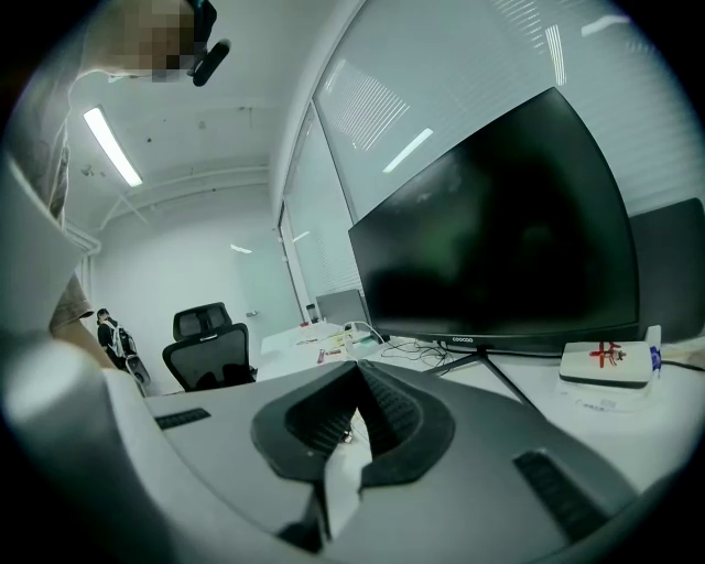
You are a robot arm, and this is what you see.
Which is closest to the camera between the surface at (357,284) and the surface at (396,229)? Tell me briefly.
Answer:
The surface at (396,229), I think.
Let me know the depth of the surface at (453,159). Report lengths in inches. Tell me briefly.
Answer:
That's 9.4 inches.
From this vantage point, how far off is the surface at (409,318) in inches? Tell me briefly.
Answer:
Close to 16.1 inches.
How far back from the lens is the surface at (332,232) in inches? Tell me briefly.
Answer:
I'd say 40.3 inches.
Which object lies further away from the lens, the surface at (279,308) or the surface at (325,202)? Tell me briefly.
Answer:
The surface at (279,308), I'd say.
